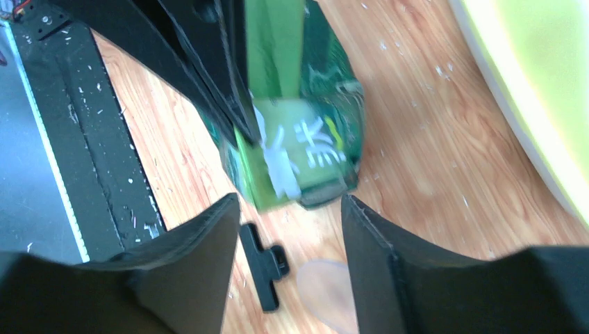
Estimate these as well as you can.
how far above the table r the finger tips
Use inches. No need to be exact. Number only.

7

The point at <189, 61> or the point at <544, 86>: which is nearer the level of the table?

point at <544, 86>

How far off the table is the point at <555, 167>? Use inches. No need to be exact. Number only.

3

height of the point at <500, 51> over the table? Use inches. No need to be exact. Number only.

3

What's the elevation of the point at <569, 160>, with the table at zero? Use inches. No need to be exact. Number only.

4

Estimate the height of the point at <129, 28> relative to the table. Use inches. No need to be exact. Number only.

10

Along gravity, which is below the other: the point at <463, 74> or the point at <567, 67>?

point at <463, 74>

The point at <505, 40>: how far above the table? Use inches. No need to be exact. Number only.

3

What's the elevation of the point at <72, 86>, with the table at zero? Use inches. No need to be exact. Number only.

0

